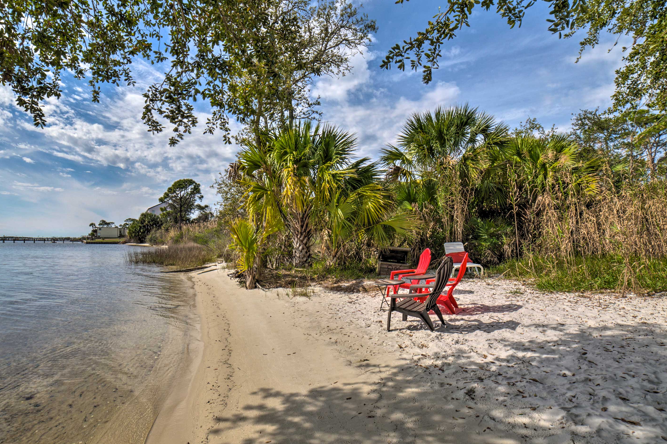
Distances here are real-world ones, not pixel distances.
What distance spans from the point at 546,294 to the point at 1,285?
1699 cm

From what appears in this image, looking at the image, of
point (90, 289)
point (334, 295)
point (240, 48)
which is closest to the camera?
point (240, 48)

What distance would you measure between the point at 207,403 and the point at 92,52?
5973 millimetres

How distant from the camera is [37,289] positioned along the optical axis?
8.89 m

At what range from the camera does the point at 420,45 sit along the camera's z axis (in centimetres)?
378

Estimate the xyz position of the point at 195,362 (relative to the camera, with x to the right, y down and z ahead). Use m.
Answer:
(-2.02, 2.04, 3.92)

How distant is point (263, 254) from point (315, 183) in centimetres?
259

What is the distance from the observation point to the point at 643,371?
3.16m

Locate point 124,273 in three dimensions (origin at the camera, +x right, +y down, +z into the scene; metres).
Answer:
(-11.15, 2.76, 14.10)

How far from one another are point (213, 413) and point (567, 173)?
9125 mm

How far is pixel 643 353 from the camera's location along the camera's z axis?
357 centimetres

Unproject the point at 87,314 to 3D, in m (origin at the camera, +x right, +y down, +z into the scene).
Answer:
(-6.02, 2.26, 6.28)

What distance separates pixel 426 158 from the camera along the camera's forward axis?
10.6 m

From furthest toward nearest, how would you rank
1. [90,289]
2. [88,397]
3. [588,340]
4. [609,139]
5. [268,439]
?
1. [609,139]
2. [90,289]
3. [588,340]
4. [88,397]
5. [268,439]

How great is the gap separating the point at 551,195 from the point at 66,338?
10.7 metres

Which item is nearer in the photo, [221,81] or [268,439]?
[268,439]

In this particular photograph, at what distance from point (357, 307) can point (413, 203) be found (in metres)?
5.34

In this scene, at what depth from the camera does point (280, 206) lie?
346 inches

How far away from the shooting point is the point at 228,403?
283cm

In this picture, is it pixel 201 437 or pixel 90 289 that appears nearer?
pixel 201 437

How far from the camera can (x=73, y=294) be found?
8352 millimetres

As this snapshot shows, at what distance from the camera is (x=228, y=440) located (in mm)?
2265

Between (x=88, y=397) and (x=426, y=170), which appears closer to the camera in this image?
(x=88, y=397)
